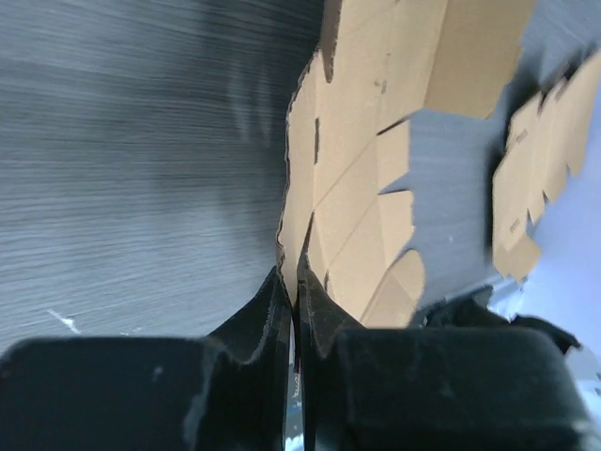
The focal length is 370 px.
Prompt: point column 482, row 158 further from lens than point column 349, row 187
(yes/no)
Response: Yes.

Prompt: Please report the distance between the lens and point column 403, row 74. No need to be exact.
Response: 12 inches.

Prompt: Need depth of point column 212, row 316 from the camera. No need to be exact.
Response: 11 inches.

Prompt: What's the distance from my viewpoint to point column 574, row 114? No need to be exact.
Response: 23 inches.

Prompt: Please compute the straight-line distance between point column 574, row 114 and point column 403, row 74. No need to be exact.
Response: 19 inches.

Prompt: How far away from the viewer does point column 578, row 92 sit? No need to be exact.
Response: 22 inches.

